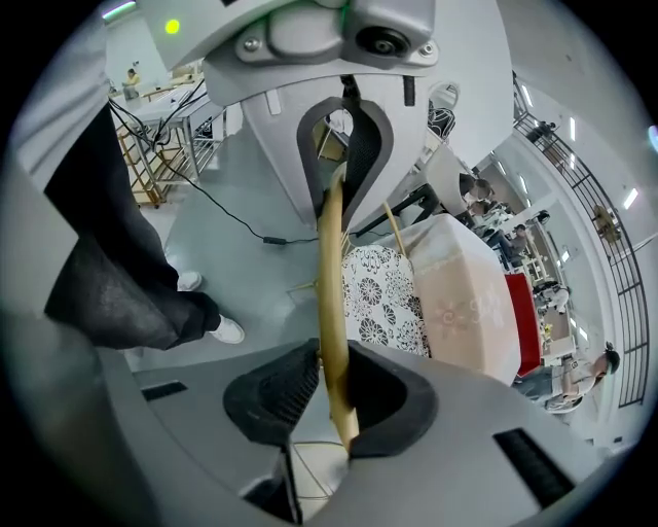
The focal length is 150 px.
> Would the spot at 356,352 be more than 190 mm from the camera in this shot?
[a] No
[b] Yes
a
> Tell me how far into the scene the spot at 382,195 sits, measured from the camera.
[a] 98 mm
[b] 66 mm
a
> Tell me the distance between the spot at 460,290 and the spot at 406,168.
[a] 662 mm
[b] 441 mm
b
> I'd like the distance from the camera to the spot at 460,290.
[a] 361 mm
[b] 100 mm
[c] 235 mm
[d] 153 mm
a
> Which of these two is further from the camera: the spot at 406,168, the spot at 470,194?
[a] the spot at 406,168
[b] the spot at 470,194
b
